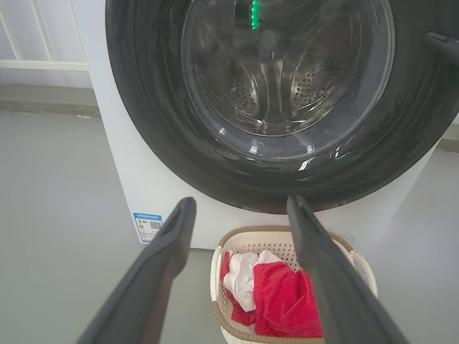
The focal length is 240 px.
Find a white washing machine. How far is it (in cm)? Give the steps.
Pixel: (274, 97)
Opposite edges: (104, 125), (448, 125)
Span in pixels = 448 - 104 = 344 px
Real span ≈ 55.1 cm
Depth = focal length · real span / span in pixels = 240 · 55.1 / 344 = 38.4 cm
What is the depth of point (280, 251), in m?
0.571
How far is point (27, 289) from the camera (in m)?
0.520
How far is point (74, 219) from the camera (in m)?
0.701
